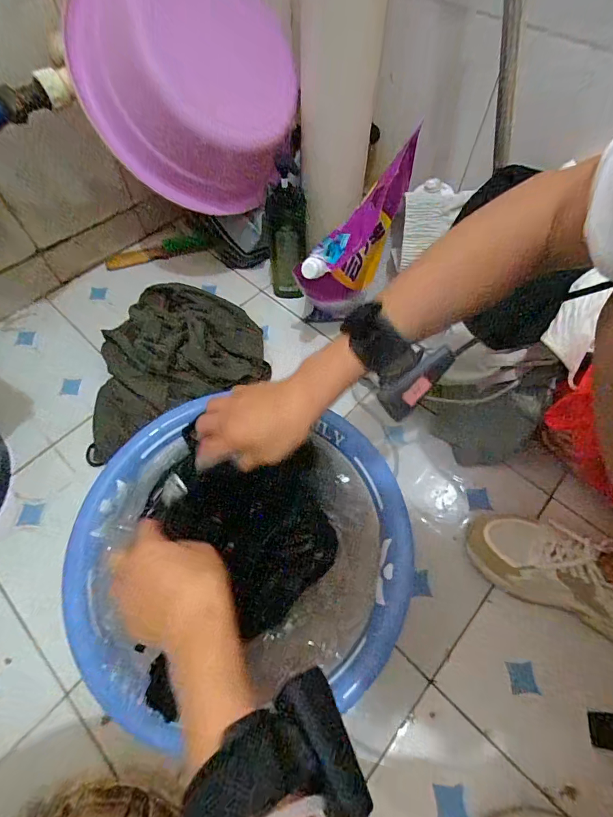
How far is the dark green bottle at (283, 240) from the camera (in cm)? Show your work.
Opposite edges: (288, 182), (287, 299)
Actual span: about 20.4 cm
Span in pixels = sqrt((288 - 287)^2 + (299 - 182)^2) = 117 px
Focal length: about 390 px
Distance = focal length * actual span / span in pixels = 390 * 20.4 / 117 = 68.0 cm
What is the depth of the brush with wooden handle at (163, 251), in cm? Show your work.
Opposite edges: (105, 263), (209, 239)
Actual span: about 21.4 cm
Span in pixels = sqrt((209 - 105)^2 + (263 - 239)^2) = 107 px
Distance = focal length * actual span / span in pixels = 390 * 21.4 / 107 = 78.0 cm
